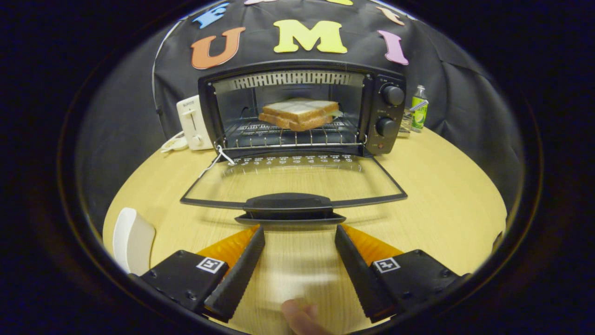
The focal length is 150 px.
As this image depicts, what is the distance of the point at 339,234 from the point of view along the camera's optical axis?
13.0 centimetres

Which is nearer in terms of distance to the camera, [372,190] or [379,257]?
[379,257]

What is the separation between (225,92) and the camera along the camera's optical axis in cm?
20.9

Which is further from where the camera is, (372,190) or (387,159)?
(387,159)

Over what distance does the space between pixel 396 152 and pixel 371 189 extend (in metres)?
0.165

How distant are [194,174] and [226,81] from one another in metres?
0.220

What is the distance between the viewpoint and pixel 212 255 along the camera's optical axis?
7.6cm

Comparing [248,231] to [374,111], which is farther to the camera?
[374,111]

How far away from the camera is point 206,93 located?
0.565 feet

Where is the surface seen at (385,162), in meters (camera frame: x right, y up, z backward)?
(0.168, 0.018, -0.269)

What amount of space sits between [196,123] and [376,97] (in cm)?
38.3

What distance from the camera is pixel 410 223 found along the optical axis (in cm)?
14.9

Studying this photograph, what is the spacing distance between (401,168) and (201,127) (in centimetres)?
46.1

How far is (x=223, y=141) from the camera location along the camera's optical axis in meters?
0.247

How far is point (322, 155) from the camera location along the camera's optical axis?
0.288m

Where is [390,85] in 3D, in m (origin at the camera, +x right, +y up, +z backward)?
(0.136, 0.148, -0.162)

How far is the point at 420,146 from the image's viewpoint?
33.5 centimetres
